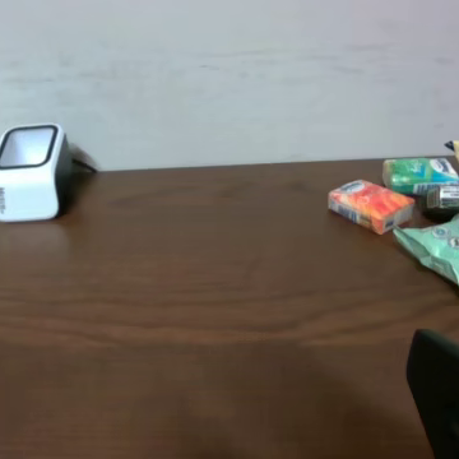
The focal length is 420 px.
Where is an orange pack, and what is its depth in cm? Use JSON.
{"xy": [374, 205], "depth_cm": 42.2}
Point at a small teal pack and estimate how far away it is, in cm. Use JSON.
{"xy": [413, 176], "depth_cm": 46.9}
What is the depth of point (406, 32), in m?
0.50
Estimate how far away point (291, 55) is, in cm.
52.5
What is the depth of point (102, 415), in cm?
27.6
